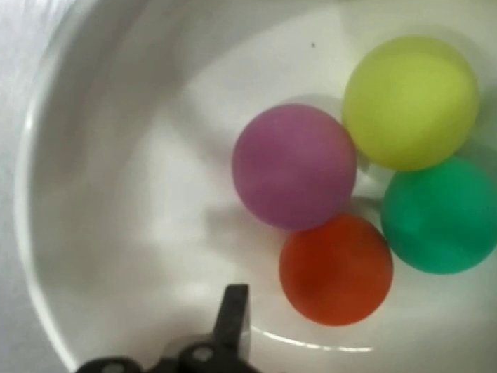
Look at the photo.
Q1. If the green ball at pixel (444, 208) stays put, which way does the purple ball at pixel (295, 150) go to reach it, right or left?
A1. right

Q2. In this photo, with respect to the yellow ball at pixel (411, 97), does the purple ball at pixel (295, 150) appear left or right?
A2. left

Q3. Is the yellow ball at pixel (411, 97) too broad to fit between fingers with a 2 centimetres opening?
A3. Yes.

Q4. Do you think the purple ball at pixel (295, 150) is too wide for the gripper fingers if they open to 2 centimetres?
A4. Yes.

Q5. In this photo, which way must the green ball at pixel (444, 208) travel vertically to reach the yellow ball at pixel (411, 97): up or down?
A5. up

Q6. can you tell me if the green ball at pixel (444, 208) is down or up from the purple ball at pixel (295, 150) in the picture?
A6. down

